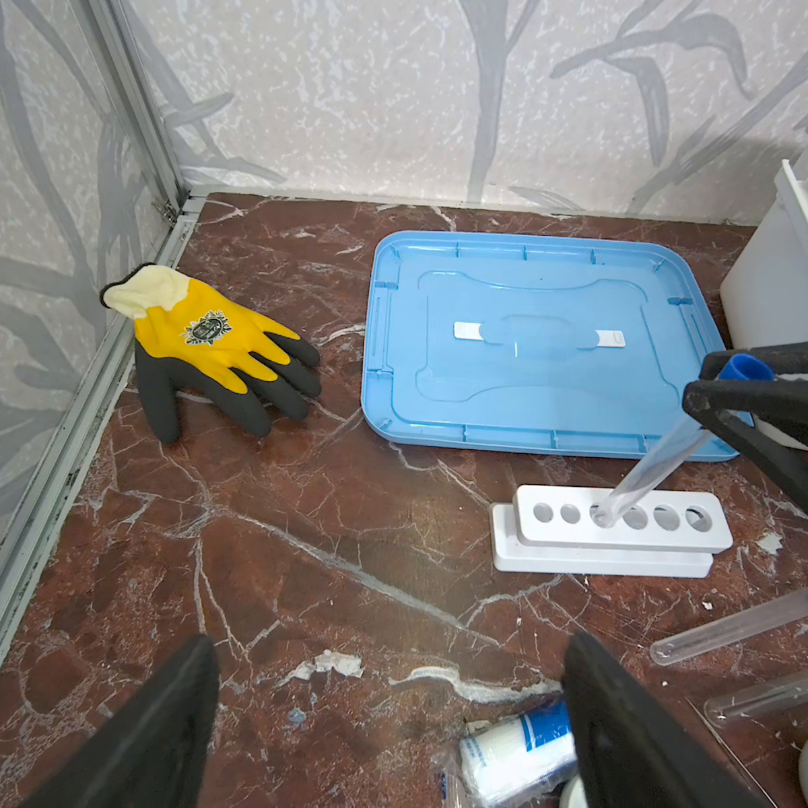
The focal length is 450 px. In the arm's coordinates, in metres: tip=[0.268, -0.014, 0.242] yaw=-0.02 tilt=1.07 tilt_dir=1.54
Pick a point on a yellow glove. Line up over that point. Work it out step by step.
Yellow glove: pixel (211, 346)
Going straight down, the gripper lands at: (375, 714)
Error right in the image ≈ -0.147 m
Error up in the image ≈ 0.255 m
Image right, in the arm's axes = (cos(yaw), sin(yaw)) = (cos(-0.02), sin(-0.02)) = (1.000, -0.020)
Image up, in the arm's axes = (-sin(yaw), cos(yaw)) = (0.020, 1.000)
Move = error right * image right + error up * image up = -0.147 * (1.000, -0.020) + 0.255 * (0.020, 1.000) = (-0.142, 0.258) m
Goal = tip + move = (0.268, -0.014) + (-0.142, 0.258) = (0.126, 0.244) m
Length of the move = sqrt((-0.142)^2 + 0.258^2) = 0.294 m
Lined up before the move (within 0.02 m)? 0.294 >= 0.02, so no
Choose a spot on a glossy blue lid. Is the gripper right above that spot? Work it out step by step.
Glossy blue lid: pixel (539, 343)
Going straight down, the gripper lands at: (375, 714)
Error right in the image ≈ 0.155 m
Error up in the image ≈ 0.281 m
Image right, in the arm's axes = (cos(yaw), sin(yaw)) = (cos(-0.02), sin(-0.02)) = (1.000, -0.020)
Image up, in the arm's axes = (-sin(yaw), cos(yaw)) = (0.020, 1.000)
Move = error right * image right + error up * image up = 0.155 * (1.000, -0.020) + 0.281 * (0.020, 1.000) = (0.161, 0.278) m
Goal = tip + move = (0.268, -0.014) + (0.161, 0.278) = (0.429, 0.264) m
Length of the move = sqrt(0.161^2 + 0.278^2) = 0.321 m
Lined up (within 0.02 m)? 0.321 >= 0.02, so no
